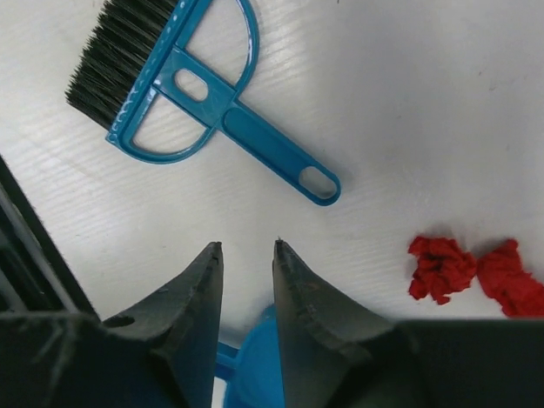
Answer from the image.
From the camera, how far is the point at 381,202? Measure in cm. No need to be exact.
Answer: Roughly 21 cm
The point at 437,284 vs the point at 216,283, which is nearer the lens?
Answer: The point at 216,283
Give the 3D distance separating the point at 358,27 and the point at 437,284. Measure in cm. No need to be exact.
Answer: Roughly 14 cm
distance from camera to the point at 358,27? Measure in cm. No need to be exact.
Answer: Roughly 18 cm
is the point at 97,109 closer than 31 cm to the camera
Answer yes or no.
Answer: Yes
In terms of distance to the camera, which is greater: the point at 8,302 or the point at 436,159?
Answer: The point at 8,302
